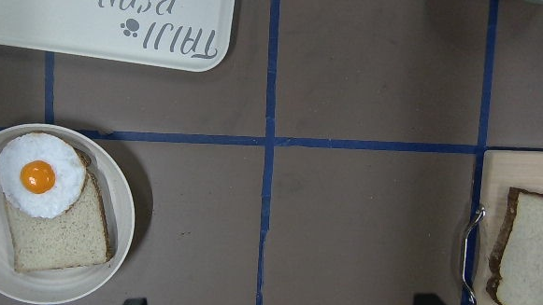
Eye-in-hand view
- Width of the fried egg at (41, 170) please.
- 3.7 inches
